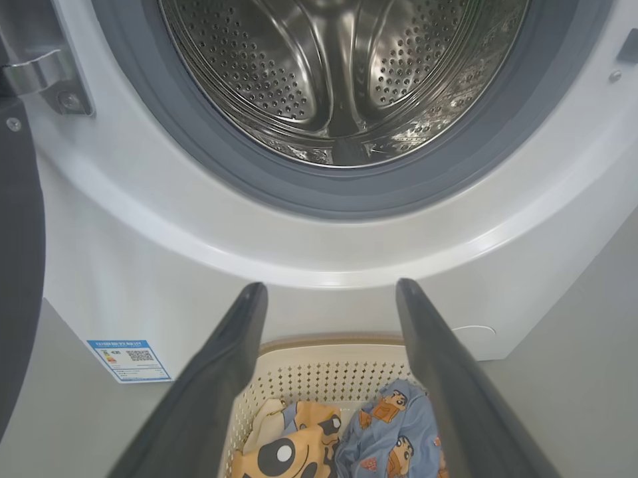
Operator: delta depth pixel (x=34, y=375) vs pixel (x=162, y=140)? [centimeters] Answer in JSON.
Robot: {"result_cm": 21.0}
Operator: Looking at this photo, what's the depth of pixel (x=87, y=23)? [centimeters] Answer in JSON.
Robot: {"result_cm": 19.2}
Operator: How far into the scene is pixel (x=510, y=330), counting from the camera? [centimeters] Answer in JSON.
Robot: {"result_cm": 45.3}
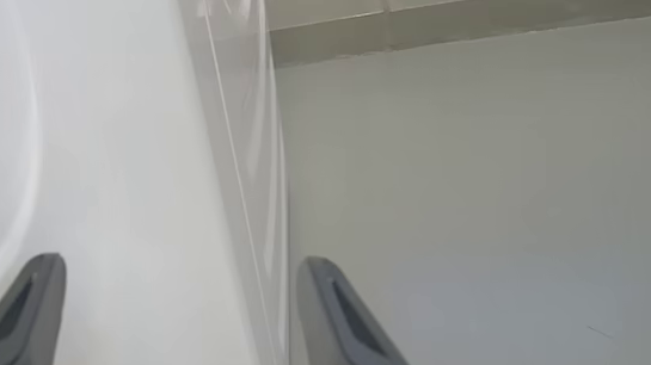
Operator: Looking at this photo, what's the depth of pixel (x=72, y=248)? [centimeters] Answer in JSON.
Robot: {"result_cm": 29.3}
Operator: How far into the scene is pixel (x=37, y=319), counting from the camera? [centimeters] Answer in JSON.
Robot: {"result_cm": 7.5}
